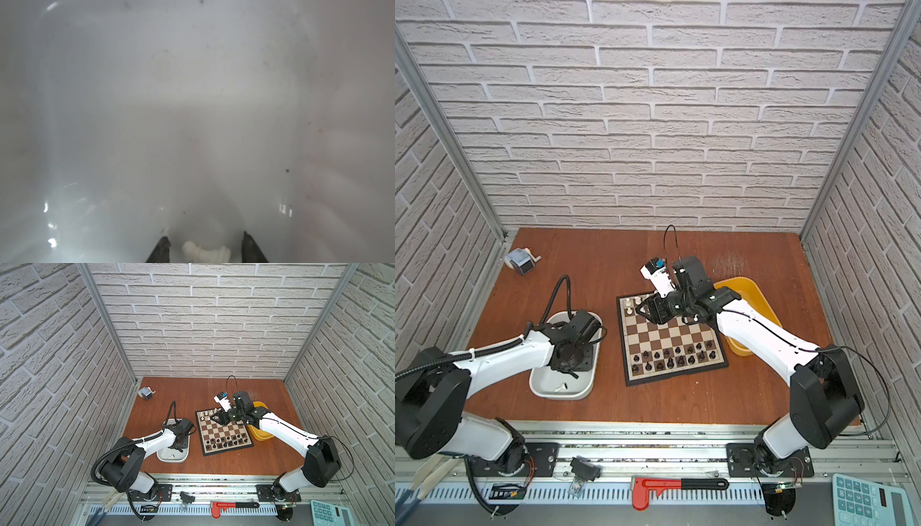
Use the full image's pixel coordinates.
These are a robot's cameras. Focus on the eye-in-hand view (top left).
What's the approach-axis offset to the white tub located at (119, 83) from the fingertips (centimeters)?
About 2.8 cm.
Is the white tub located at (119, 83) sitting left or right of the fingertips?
Should be left.
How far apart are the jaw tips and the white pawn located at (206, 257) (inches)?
It measures 0.3 in.
